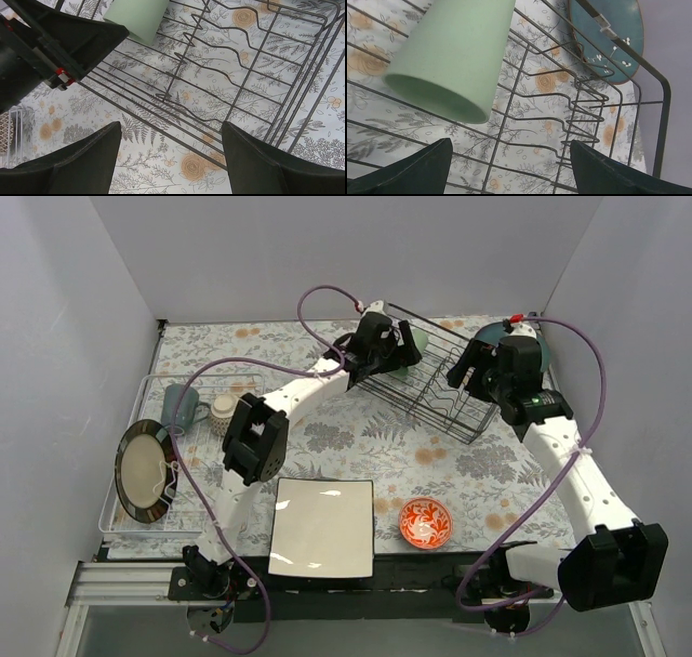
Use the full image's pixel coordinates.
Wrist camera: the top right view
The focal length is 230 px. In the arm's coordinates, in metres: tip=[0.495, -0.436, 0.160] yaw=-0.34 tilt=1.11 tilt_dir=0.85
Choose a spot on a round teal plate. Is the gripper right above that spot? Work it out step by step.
Round teal plate: at (616, 3)
Spot straight below the gripper: (441, 143)
Offset right in the picture ~ 0.307 m
Offset up in the picture ~ 0.260 m
Picture right, in the arm's axes = (cos(yaw), sin(yaw)) = (cos(-0.34), sin(-0.34)) = (0.943, -0.333)
Picture up, in the arm's axes = (-sin(yaw), cos(yaw)) = (0.333, 0.943)
Move = offset right * picture right + offset up * picture up = 0.307 * (0.943, -0.333) + 0.260 * (0.333, 0.943) = (0.376, 0.143) m
New position = tip + move = (0.495, -0.436) + (0.376, 0.143) = (0.871, -0.293) m
Length of the move = sqrt(0.376**2 + 0.143**2) = 0.402 m
Lined up (within 0.02 m)? 0.402 >= 0.02, so no
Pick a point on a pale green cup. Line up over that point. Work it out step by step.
Pale green cup: at (455, 45)
Spot straight below the gripper: (441, 143)
Offset right in the picture ~ -0.029 m, ignoring height (the point only appears right of the landing spot because of the viewpoint)
Offset up in the picture ~ 0.068 m
Picture right, in the arm's axes = (cos(yaw), sin(yaw)) = (cos(-0.34), sin(-0.34)) = (0.943, -0.333)
Picture up, in the arm's axes = (-sin(yaw), cos(yaw)) = (0.333, 0.943)
Move = offset right * picture right + offset up * picture up = -0.029 * (0.943, -0.333) + 0.068 * (0.333, 0.943) = (-0.005, 0.074) m
New position = tip + move = (0.495, -0.436) + (-0.005, 0.074) = (0.490, -0.362) m
Length of the move = sqrt((-0.005)**2 + 0.074**2) = 0.074 m
Lined up before the move (within 0.02 m)? 0.074 >= 0.02, so no
